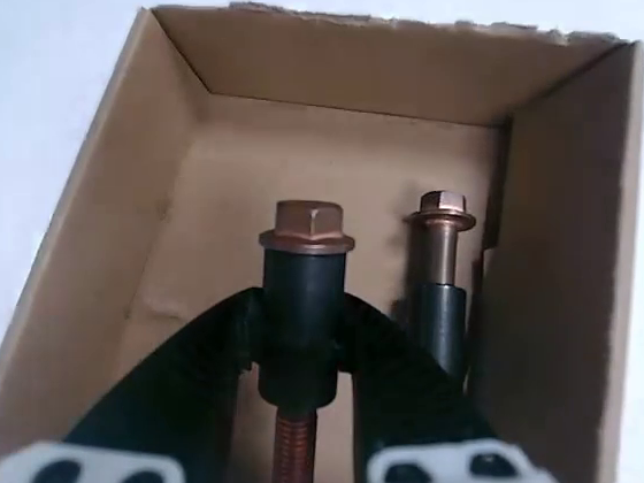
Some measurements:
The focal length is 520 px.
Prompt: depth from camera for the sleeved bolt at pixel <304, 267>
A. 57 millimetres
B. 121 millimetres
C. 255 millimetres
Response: B

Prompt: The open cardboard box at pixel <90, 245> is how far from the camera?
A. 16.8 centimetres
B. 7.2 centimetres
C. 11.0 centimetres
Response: A

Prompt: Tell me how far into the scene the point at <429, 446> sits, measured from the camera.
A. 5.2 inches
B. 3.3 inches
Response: B

